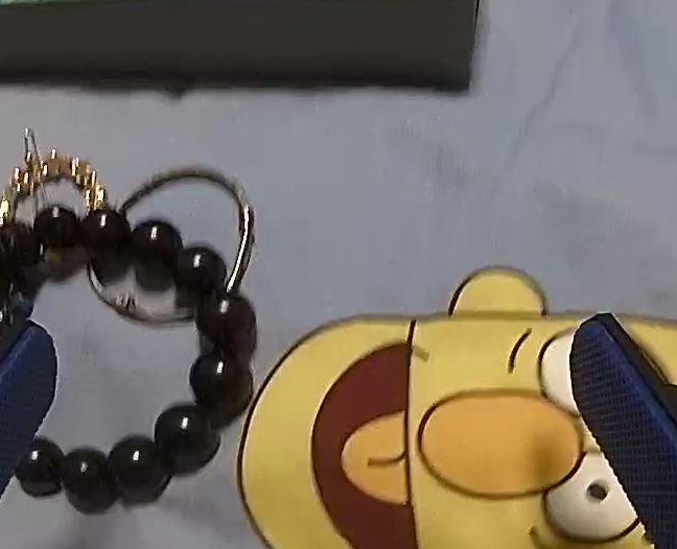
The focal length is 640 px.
farther of the point at column 93, row 501 and the point at column 360, row 253 = The point at column 360, row 253.
which nearer the point at column 514, row 176 vs the point at column 97, row 77 = The point at column 514, row 176.
the point at column 634, row 196 z-depth = 7 inches.
closer to camera (the point at column 456, row 38 vs the point at column 517, row 38) = The point at column 456, row 38.
true distance the point at column 517, row 38 to the point at column 93, row 501 = 8 inches.
distance the point at column 634, row 196 to the point at column 456, row 38 = 3 inches.
